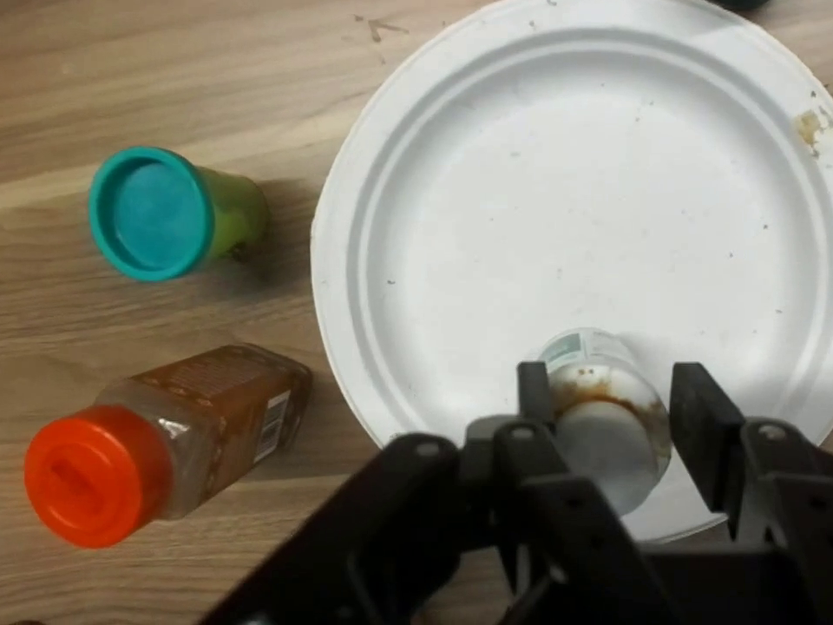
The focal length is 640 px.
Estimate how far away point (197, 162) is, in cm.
29.3
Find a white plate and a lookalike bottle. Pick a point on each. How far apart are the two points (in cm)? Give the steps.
White plate: at (600, 174), depth: about 25.5 cm
Lookalike bottle: at (129, 461), depth: about 19.6 cm
Offset across the image: about 18.5 cm
Depth offset = 25.5 - 19.6 = 5.9 cm
Distance = sqrt(offset across the image^2 + depth offset^2) = sqrt(18.5^2 + 5.9^2) = 19.4 cm
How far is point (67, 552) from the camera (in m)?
0.344
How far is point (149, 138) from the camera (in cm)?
29.6
